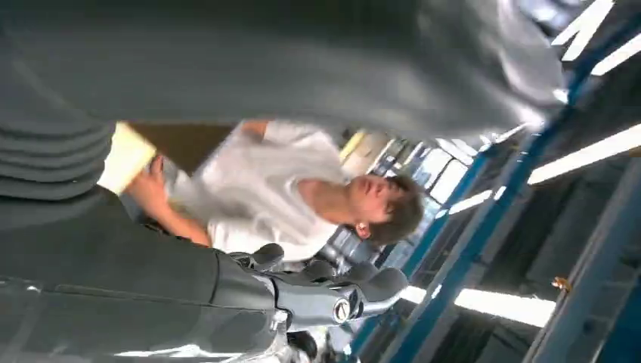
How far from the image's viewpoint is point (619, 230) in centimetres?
220.4

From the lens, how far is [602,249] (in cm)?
216.4

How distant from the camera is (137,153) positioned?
567 millimetres

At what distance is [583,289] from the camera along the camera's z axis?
81.96 inches

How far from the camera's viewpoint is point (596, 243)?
218.8 centimetres

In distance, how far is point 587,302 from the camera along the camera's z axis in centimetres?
205.8
